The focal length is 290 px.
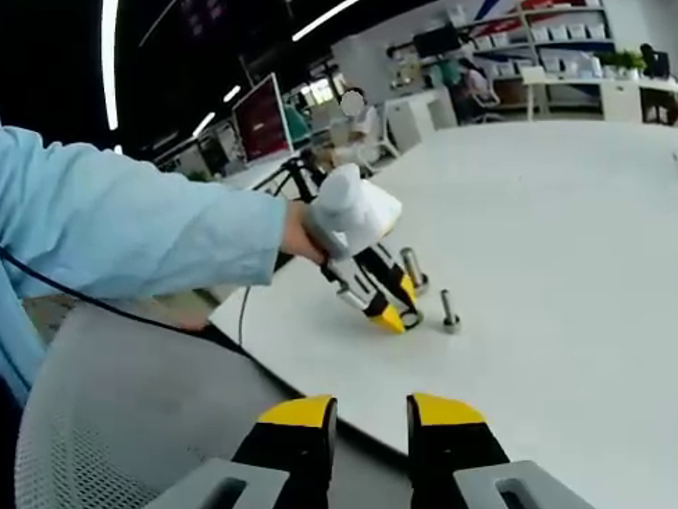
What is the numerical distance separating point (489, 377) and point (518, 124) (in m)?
1.043

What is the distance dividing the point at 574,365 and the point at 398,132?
3842mm

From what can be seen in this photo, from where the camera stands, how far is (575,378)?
191mm

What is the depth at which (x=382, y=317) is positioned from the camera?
325 millimetres

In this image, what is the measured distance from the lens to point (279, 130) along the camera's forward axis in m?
0.770

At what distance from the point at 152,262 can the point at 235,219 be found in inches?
3.55

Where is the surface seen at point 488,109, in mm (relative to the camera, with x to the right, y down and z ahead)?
(2299, -2326, 3798)

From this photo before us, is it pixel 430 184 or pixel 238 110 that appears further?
pixel 238 110

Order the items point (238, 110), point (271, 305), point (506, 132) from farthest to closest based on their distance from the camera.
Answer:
1. point (238, 110)
2. point (506, 132)
3. point (271, 305)

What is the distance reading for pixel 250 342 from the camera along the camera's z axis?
18.21 inches

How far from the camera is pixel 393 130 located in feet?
11.836

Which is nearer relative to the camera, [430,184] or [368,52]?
[430,184]

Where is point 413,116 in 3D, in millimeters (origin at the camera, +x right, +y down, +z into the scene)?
(901, -1741, 3315)

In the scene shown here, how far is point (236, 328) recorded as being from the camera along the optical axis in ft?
1.696

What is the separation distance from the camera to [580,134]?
0.630 meters

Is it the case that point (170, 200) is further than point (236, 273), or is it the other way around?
point (236, 273)

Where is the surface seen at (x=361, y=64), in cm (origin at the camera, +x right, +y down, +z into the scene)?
(36.4, -354.3, 465.7)

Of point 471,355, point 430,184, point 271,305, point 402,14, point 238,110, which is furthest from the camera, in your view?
point 402,14

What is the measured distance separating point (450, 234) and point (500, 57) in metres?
5.510

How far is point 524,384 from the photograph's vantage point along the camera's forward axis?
0.220m

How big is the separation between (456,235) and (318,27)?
5773 millimetres

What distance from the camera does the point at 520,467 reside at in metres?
0.048

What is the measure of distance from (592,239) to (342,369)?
40.3 cm
